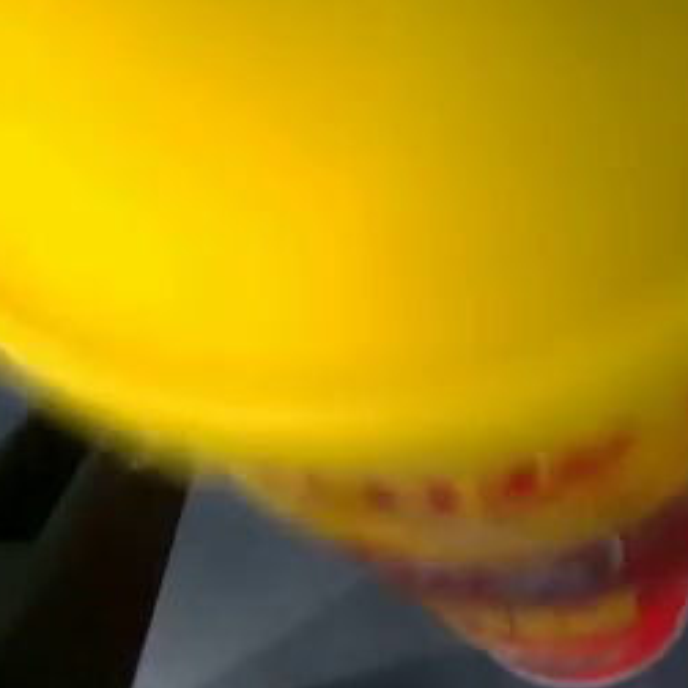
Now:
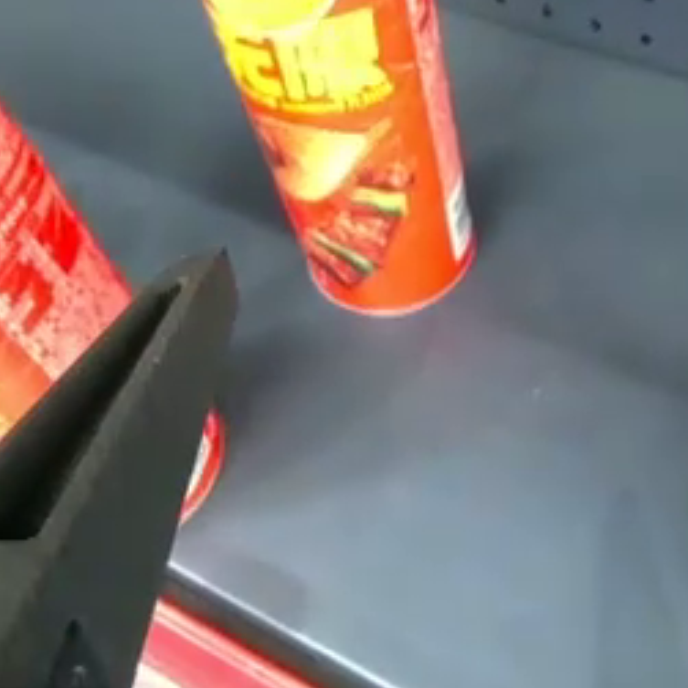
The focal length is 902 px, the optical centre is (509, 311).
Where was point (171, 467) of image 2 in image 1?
on the gripper
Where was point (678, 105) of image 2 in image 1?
out of view
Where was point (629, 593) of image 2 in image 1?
out of view
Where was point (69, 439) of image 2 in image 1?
on the gripper
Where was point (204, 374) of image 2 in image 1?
on the gripper
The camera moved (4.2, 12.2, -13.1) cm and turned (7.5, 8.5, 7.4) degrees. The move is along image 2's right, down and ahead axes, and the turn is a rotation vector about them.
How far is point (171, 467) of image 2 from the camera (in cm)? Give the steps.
In image 1: it moves with the camera, so can't triangulate
Depth ≈ 9.9 cm
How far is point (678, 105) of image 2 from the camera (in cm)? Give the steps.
In image 1: out of view, so can't triangulate
Depth ≈ 38.7 cm
